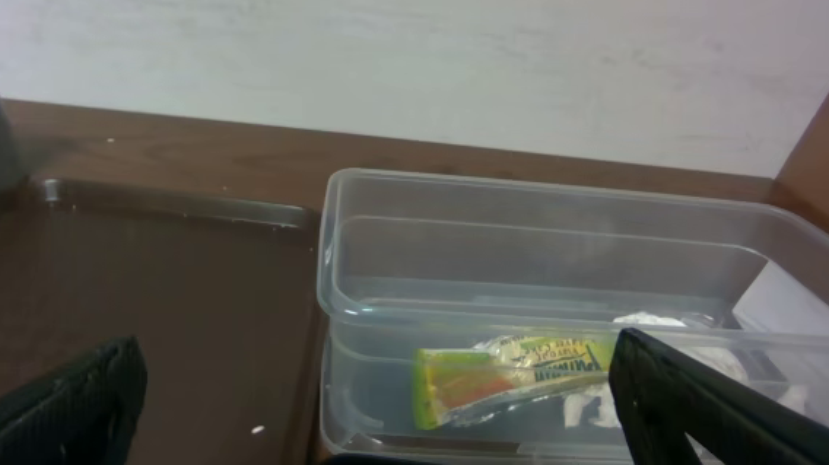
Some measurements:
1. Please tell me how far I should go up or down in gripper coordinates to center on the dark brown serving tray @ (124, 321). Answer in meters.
down 0.128 meters
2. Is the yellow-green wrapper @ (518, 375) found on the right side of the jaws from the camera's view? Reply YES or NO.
YES
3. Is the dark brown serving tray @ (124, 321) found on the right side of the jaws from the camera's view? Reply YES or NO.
NO
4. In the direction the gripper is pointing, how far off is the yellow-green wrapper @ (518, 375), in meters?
0.133 meters
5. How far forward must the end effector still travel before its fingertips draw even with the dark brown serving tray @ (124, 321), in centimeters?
17.3 centimeters
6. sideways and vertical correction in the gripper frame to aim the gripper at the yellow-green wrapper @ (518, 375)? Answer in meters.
right 0.086 meters and down 0.132 meters
